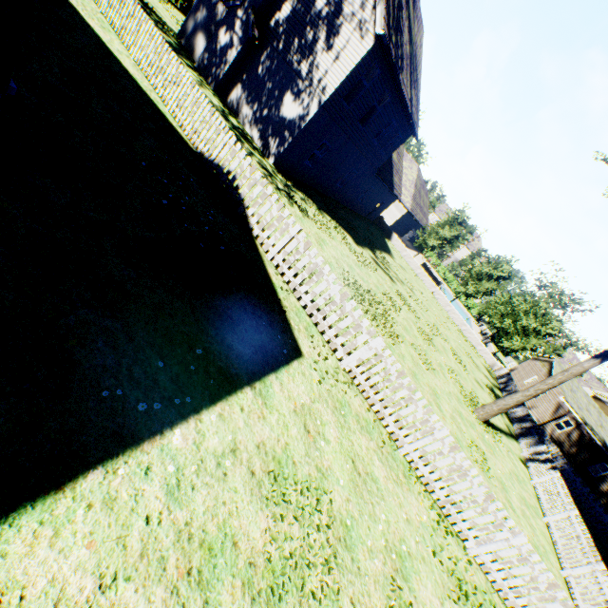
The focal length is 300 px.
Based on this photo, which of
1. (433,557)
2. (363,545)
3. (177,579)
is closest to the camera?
(177,579)

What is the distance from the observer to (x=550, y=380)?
13469 millimetres

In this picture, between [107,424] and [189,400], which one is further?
[189,400]

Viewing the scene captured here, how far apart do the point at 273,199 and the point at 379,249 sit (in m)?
18.0

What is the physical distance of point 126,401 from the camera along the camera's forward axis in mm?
3512

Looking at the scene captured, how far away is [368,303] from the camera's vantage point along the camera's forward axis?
13023mm

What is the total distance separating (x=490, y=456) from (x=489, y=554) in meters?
7.04

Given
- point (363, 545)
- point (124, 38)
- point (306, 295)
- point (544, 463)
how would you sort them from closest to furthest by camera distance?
point (363, 545) < point (306, 295) < point (124, 38) < point (544, 463)

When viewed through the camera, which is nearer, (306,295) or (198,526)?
(198,526)

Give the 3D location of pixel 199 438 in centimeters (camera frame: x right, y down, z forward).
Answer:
(-134, 171, 388)

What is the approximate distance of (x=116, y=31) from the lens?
10352 mm

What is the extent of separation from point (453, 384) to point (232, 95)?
746 inches

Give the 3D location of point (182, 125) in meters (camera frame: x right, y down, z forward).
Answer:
(-3.93, -5.78, 9.87)

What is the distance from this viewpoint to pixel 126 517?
9.46 ft

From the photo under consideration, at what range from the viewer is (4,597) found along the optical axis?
2133 mm

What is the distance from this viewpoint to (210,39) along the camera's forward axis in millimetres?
15680

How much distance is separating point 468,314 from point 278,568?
198 feet

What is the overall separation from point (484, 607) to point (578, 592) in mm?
6827

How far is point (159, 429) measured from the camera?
11.8 feet

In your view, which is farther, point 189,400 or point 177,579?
point 189,400

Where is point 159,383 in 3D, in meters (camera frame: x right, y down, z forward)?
(-1.87, 1.03, 3.93)

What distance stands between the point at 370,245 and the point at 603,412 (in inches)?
1730

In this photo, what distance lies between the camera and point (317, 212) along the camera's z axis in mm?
16359
